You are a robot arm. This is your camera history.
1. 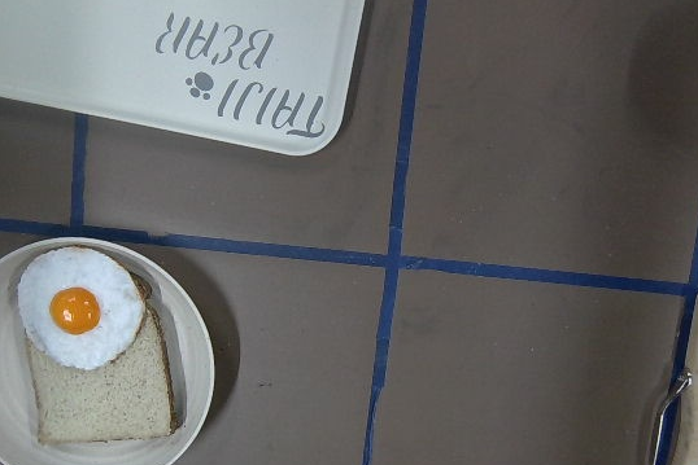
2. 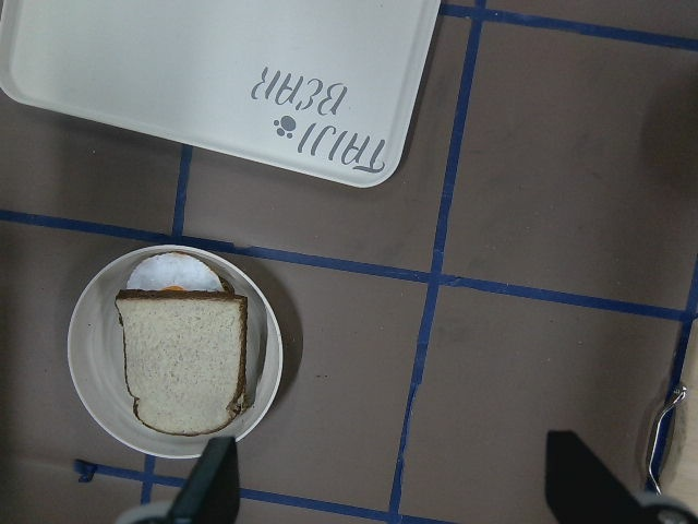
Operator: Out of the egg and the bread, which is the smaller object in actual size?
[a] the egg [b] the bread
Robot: [a] the egg
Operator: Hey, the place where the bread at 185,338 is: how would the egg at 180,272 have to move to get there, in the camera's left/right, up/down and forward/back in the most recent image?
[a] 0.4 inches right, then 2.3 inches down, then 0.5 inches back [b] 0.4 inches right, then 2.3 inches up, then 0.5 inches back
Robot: [a] 0.4 inches right, then 2.3 inches down, then 0.5 inches back
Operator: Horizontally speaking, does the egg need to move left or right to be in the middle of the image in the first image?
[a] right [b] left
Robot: [a] right
